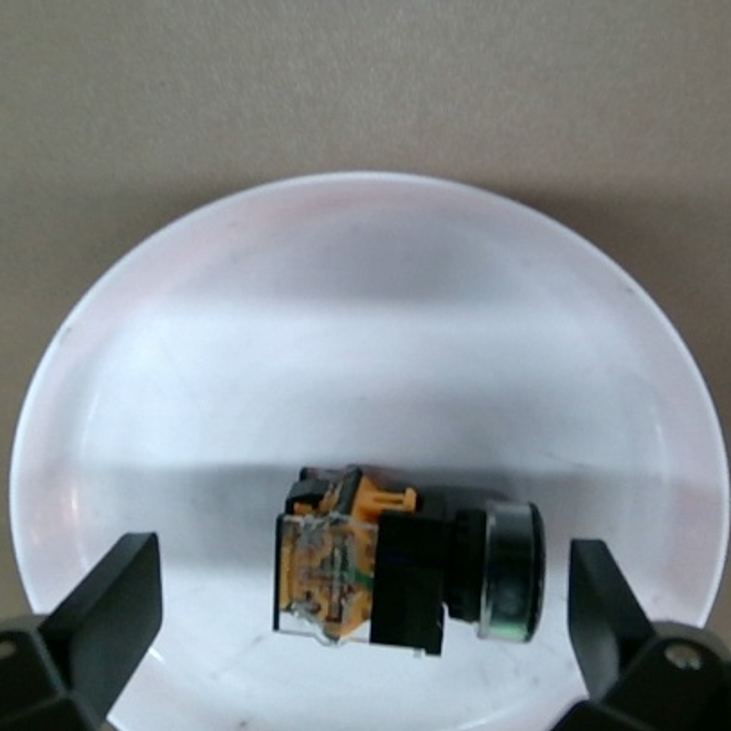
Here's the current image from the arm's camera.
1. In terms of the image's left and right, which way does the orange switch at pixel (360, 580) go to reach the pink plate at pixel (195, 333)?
left
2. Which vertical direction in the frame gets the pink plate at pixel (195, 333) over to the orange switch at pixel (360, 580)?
down
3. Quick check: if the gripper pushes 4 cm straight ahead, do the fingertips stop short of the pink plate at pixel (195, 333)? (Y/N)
N
